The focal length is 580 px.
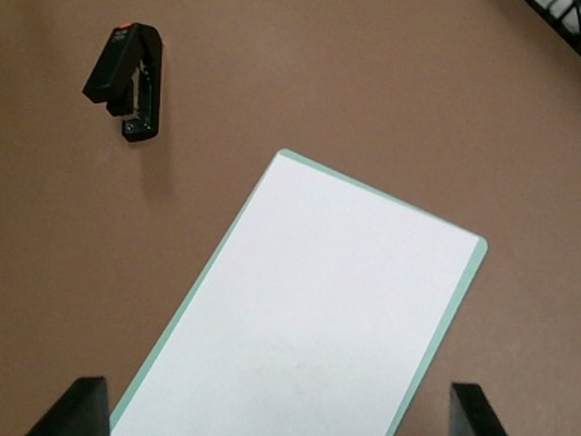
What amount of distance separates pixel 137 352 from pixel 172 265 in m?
0.09

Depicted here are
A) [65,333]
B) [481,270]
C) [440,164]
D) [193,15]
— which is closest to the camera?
[481,270]

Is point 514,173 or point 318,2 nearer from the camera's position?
point 514,173

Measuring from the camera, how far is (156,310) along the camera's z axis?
1.821ft

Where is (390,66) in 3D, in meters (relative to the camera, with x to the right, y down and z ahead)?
(0.101, -0.154, 0.576)

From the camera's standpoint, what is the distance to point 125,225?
23.59 inches

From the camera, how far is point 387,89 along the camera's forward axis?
56.7cm

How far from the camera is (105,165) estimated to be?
0.63 metres

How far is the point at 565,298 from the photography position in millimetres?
454

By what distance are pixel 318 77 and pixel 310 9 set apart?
9.2 cm

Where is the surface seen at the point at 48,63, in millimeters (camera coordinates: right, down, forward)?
(-297, -190, 716)

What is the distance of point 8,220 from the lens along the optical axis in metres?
0.64

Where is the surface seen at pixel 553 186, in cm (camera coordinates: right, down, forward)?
(22.7, -2.7, 48.7)

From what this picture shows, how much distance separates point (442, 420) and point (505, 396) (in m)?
0.05

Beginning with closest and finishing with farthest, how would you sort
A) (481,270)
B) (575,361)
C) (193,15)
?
(575,361) < (481,270) < (193,15)

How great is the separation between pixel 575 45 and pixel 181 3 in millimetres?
444

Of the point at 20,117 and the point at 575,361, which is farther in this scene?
the point at 20,117

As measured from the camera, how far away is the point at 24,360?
576 millimetres

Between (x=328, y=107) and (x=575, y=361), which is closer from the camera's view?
(x=575, y=361)

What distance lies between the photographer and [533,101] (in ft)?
1.70

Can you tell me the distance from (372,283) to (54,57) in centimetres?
49.1

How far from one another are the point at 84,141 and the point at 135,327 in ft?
0.75

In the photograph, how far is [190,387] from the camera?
51.6 centimetres
